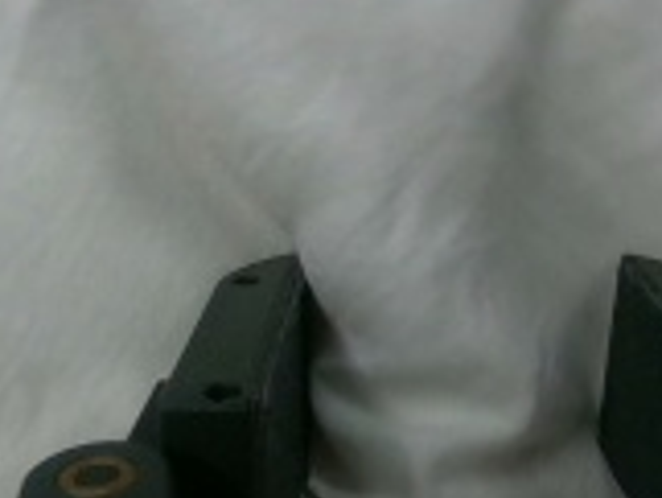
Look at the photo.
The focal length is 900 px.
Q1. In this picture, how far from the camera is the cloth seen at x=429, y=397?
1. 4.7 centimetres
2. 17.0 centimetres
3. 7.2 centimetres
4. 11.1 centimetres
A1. 4

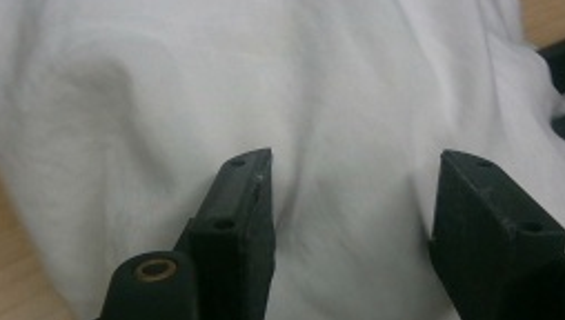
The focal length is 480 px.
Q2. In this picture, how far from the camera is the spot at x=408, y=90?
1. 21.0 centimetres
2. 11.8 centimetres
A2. 2

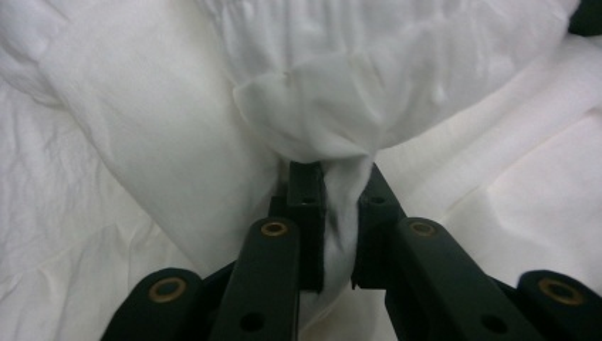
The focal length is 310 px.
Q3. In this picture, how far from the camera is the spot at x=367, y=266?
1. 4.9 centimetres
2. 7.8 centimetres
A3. 2

